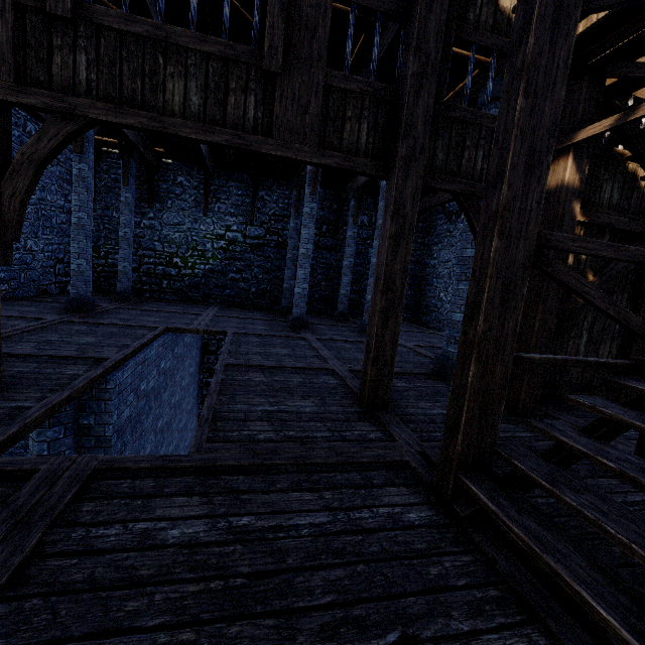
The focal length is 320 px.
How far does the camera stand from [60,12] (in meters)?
3.06

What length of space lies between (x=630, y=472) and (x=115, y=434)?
237 inches

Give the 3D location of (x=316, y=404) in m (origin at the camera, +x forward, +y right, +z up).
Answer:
(4.30, -0.07, -1.09)

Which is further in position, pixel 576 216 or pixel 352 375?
pixel 352 375

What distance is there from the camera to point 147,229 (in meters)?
14.1

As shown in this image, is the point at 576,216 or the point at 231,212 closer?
the point at 576,216

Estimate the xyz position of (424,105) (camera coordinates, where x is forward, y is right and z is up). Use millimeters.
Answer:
(3770, 1196, 2539)

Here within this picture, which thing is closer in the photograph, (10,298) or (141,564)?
(141,564)

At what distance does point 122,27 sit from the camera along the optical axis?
3.26 m

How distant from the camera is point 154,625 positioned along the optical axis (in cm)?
148

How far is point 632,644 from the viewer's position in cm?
132

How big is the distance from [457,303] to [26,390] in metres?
6.61

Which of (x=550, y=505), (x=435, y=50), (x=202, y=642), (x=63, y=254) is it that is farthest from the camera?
(x=63, y=254)

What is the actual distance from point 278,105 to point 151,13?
3.52 meters

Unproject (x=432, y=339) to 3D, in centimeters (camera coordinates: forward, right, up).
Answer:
(1157, 396, -60)

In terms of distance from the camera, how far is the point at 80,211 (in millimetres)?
8484

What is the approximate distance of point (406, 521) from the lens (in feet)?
7.60

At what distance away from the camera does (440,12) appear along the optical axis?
144 inches

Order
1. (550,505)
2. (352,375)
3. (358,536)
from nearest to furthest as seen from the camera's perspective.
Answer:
(358,536) → (550,505) → (352,375)

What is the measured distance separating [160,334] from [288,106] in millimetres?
5946

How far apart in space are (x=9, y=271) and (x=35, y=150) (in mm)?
9324

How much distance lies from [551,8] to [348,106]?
2.25 meters

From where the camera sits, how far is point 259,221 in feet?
49.5
